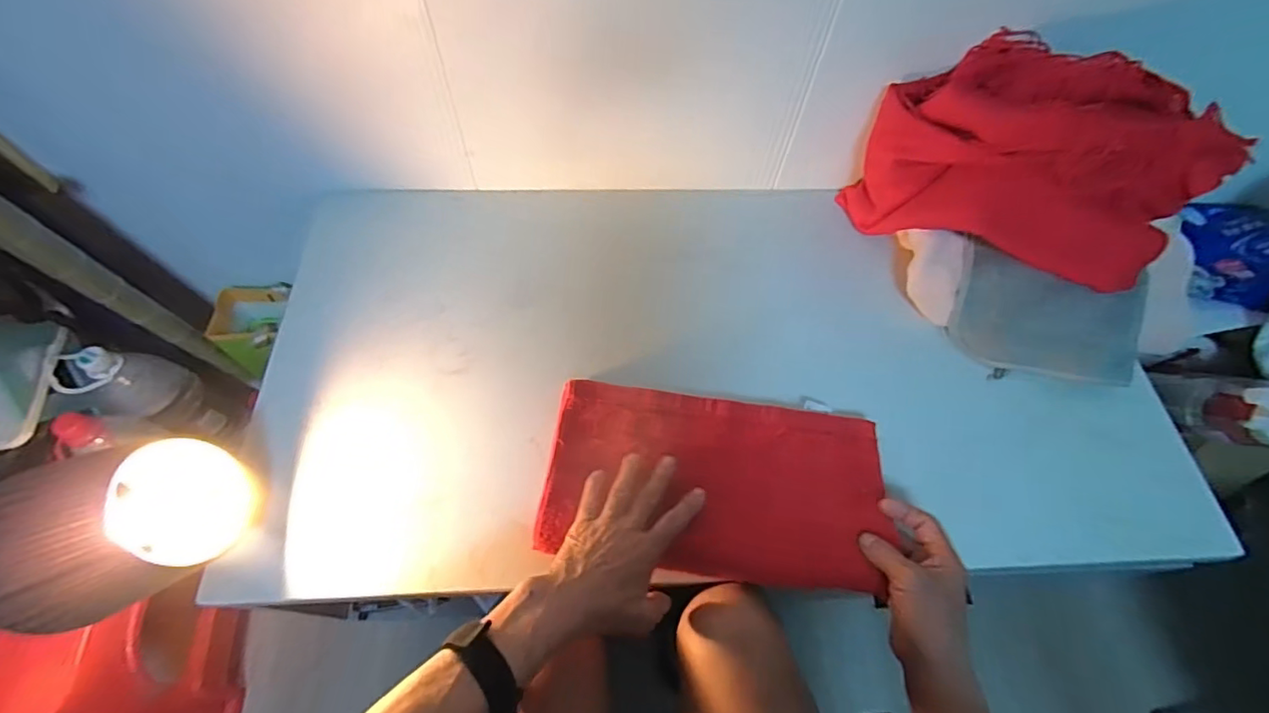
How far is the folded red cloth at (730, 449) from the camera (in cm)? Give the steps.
Edges: (544, 485), (899, 532)
Real size ≈ 34.3 cm
Size in pixels = sqrt((899 - 544)^2 + (532 - 485)^2) = 358 px
Focal length ≈ 540 px
Distance = focal length * real size / size in pixels = 540 * 34.3 / 358 = 51.7 cm
